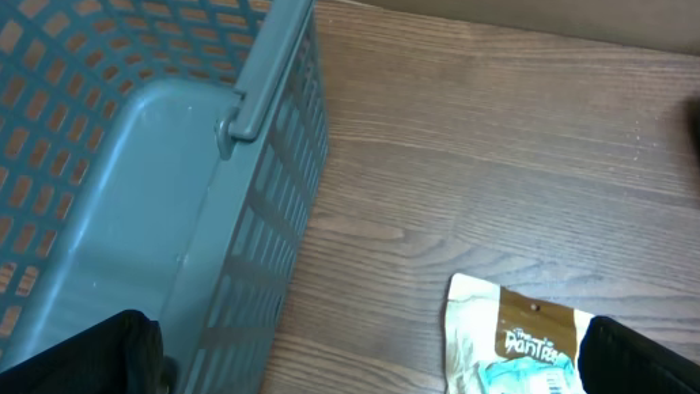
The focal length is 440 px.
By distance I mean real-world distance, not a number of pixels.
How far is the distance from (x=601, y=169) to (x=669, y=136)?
0.079m

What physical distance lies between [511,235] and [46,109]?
429 millimetres

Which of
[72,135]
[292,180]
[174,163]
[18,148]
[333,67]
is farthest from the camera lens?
[333,67]

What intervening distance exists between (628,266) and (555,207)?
0.083 meters

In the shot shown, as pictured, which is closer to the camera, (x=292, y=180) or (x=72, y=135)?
(x=292, y=180)

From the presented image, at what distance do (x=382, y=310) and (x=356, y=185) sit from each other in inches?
4.98

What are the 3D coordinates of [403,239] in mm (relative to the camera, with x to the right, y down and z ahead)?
(52, 42, 433)

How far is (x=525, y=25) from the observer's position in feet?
1.580

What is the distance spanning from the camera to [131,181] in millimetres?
463

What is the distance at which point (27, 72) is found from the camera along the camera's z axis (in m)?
0.345

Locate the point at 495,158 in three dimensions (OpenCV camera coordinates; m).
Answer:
(0.149, -0.040, 0.445)

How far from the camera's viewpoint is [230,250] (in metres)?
0.158

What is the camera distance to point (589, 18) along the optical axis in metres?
0.450

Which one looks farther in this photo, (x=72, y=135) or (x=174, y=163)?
(x=174, y=163)

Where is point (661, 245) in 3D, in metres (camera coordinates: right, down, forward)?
(0.290, 0.045, 0.401)

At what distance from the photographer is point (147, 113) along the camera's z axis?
0.487m

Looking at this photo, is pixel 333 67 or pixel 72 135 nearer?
pixel 72 135

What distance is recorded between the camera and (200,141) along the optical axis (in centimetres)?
47.4

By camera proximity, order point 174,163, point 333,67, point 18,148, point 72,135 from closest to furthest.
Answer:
point 18,148 → point 72,135 → point 174,163 → point 333,67

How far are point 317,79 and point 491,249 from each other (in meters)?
0.232

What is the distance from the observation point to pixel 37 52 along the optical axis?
354 millimetres

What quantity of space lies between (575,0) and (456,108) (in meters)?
0.160

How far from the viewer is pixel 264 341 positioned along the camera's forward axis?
0.351 metres
